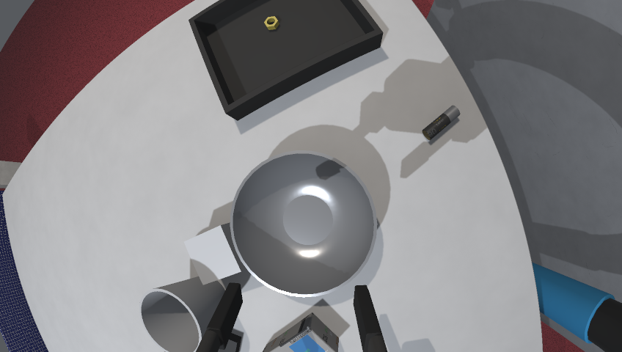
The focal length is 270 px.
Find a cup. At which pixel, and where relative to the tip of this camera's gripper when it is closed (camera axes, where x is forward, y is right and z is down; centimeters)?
(174,317), offset (11.1, -15.7, 9.7)

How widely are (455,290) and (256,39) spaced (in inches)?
15.69

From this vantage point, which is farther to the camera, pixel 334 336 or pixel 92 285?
pixel 92 285

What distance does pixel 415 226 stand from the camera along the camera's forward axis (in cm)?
28.1

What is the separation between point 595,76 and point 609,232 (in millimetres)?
301

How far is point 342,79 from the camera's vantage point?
0.30 meters

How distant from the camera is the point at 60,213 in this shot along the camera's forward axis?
0.36m

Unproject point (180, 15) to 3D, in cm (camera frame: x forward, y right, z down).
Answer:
(33.7, -20.6, -25.3)

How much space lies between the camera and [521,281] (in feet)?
0.84

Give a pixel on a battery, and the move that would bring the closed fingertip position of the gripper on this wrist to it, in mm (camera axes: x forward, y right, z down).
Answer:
[441,122], offset (111, 151, -133)

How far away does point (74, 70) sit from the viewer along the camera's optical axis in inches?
60.62

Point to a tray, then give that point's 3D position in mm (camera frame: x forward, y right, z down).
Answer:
(278, 50), at (308, -40, -155)

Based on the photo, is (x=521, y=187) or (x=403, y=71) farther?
(x=521, y=187)

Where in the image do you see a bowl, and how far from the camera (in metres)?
(303,224), 0.294 metres

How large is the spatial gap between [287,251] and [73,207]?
410 millimetres

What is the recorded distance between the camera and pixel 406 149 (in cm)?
28.6

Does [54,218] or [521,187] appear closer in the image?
[54,218]

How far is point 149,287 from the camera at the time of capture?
0.32 metres

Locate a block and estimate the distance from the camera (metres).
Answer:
(214,254), 0.257 metres

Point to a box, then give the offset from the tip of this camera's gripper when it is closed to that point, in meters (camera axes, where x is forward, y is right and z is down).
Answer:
[305,338], offset (0.098, 0.003, 0.101)

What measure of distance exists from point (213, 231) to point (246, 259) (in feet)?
0.15

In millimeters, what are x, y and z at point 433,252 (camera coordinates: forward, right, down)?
(277, 139, 87)

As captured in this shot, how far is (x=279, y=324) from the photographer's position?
29.6 cm
